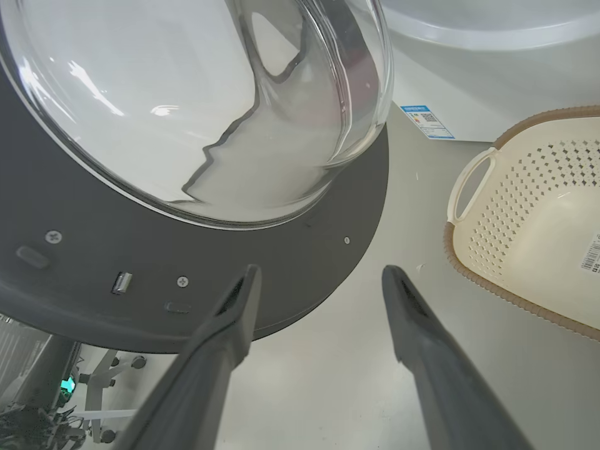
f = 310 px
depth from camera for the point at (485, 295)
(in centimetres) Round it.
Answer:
47
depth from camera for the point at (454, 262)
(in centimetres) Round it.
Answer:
37
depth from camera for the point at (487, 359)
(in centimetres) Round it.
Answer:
43
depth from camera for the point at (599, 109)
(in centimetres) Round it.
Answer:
32
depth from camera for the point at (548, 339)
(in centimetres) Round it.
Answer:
38
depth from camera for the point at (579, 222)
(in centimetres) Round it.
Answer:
40
